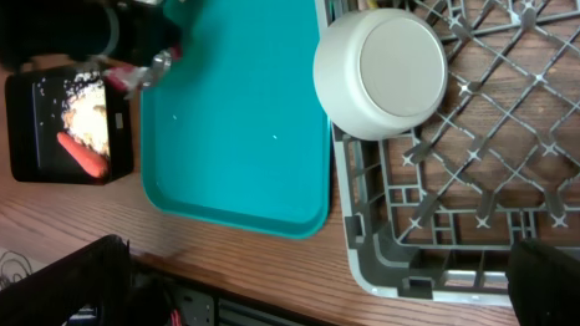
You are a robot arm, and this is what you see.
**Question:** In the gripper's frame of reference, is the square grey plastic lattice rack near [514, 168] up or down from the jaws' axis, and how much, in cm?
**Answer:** 13.3 centimeters down

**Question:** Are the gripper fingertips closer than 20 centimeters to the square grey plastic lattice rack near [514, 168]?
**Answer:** no

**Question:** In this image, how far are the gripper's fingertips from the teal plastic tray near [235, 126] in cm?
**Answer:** approximately 44.3 centimeters

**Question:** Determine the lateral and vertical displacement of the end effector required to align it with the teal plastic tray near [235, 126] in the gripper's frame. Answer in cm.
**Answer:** 11.0 centimeters left, 16.6 centimeters down

